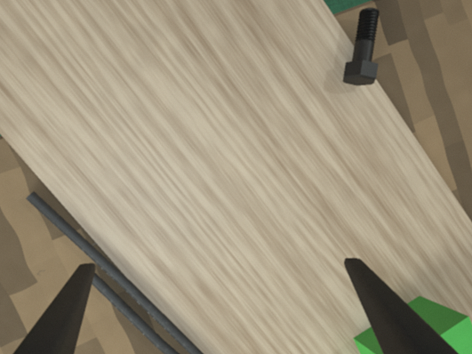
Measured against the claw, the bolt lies right.
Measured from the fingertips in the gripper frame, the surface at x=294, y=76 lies 5.5 cm to the right, 3.8 cm up and 13.1 cm forward.
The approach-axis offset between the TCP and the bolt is 13.0 cm.
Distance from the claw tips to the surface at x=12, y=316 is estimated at 13.9 cm.
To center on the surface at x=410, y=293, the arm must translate right.
